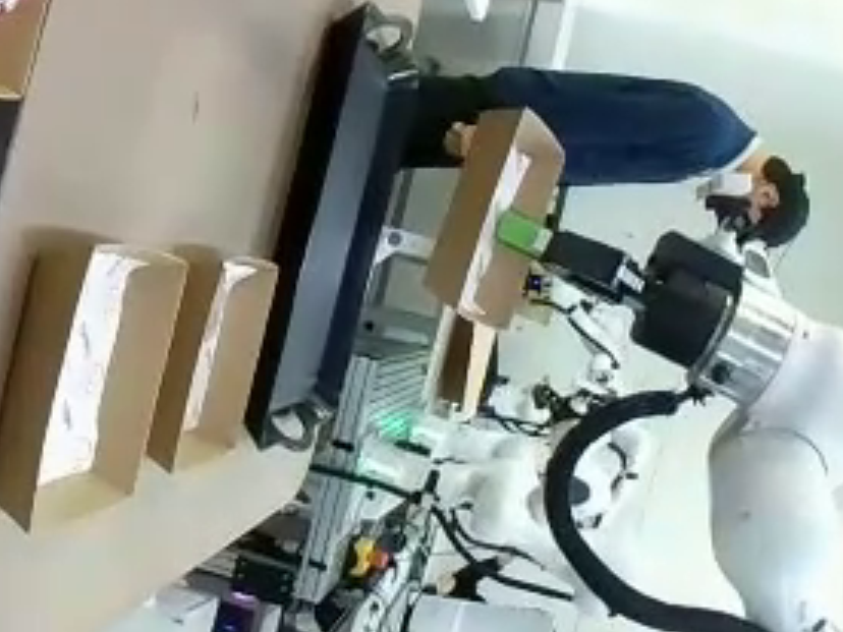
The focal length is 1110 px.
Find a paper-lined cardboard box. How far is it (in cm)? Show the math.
Position in the image: (511, 166)
Opposite edges: (465, 311), (529, 114)
Span in the image = √((529 − 465)² + (311 − 114)²) = 207 px
True span ≈ 14.6 cm
Depth = focal length × true span / span in the image = 1110 × 14.6 / 207 = 78.3 cm
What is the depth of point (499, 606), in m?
2.870
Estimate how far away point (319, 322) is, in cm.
105.5
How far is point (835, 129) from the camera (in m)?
4.408
